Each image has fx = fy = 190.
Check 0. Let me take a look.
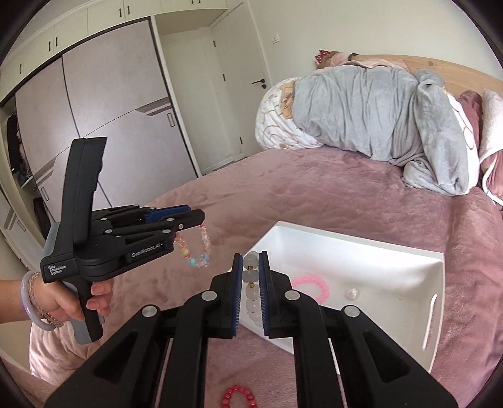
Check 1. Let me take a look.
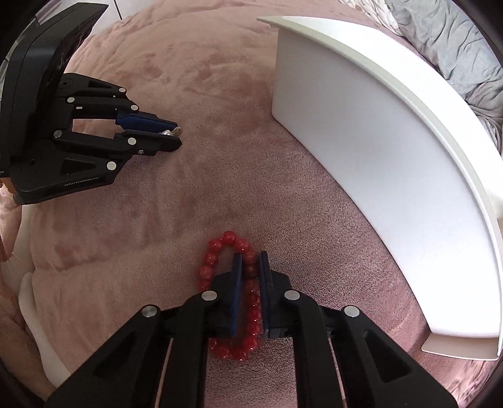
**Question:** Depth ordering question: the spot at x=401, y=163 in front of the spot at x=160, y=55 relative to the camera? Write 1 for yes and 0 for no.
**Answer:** 1

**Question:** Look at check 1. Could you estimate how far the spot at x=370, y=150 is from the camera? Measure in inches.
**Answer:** 3.6

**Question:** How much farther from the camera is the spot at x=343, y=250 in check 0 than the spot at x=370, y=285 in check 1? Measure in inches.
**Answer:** 6.1

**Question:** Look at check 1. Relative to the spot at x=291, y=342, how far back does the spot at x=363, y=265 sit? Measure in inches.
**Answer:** 0.8

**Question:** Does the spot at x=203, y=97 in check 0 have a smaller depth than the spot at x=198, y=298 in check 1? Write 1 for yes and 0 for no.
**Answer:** 0

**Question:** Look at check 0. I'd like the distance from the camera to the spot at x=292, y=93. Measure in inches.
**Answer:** 31.6

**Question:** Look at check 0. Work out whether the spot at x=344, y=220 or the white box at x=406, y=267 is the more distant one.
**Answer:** spot at x=344, y=220

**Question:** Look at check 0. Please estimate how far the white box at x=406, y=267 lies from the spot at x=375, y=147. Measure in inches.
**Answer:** 24.3

